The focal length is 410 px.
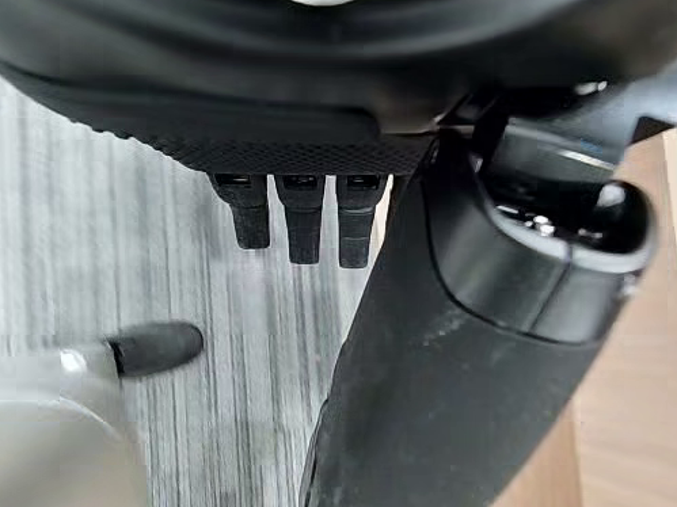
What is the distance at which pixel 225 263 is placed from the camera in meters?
0.599

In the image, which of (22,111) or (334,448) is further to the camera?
(22,111)

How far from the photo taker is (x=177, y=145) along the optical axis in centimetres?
9.0

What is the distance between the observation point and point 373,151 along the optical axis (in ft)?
0.266

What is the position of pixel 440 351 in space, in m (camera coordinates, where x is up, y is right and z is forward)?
(-0.016, 0.017, 0.067)

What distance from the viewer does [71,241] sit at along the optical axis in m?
0.529

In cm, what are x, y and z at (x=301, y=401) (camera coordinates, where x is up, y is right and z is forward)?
(-22.6, -5.5, 63.5)

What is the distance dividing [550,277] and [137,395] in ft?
1.980

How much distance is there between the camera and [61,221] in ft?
1.729

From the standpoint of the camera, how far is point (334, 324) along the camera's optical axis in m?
0.661

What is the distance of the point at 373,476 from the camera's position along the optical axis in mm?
84

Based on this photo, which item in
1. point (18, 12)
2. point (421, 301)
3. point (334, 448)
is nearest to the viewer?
point (18, 12)

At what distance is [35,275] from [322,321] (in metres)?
0.385

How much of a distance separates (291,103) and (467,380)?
51 millimetres

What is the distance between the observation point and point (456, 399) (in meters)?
0.069

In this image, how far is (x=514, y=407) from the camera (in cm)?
6.6

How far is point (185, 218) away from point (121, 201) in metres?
0.083

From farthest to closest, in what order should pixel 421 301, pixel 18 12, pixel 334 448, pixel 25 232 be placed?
pixel 25 232, pixel 334 448, pixel 421 301, pixel 18 12

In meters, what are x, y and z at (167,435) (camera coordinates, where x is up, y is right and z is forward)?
(-0.244, -0.229, 0.561)

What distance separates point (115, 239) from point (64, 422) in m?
0.392

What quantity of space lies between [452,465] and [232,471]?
1.988ft

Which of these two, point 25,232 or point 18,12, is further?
point 25,232

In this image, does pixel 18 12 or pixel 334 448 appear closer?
pixel 18 12
